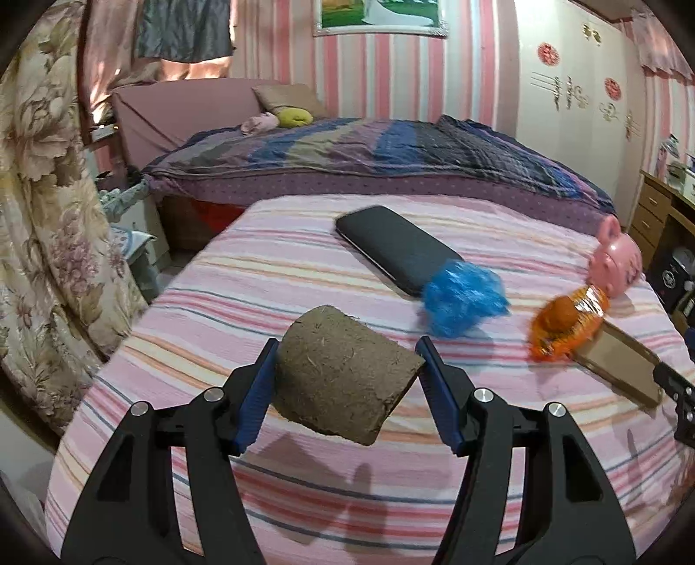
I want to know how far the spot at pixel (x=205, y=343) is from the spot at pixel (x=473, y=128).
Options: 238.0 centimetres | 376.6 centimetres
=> 238.0 centimetres
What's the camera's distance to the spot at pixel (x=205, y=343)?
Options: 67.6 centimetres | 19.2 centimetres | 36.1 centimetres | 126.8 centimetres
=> 19.2 centimetres
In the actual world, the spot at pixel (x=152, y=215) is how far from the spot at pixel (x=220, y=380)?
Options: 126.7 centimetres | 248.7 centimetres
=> 126.7 centimetres
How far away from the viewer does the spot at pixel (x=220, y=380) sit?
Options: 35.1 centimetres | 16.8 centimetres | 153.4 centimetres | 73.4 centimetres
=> 16.8 centimetres
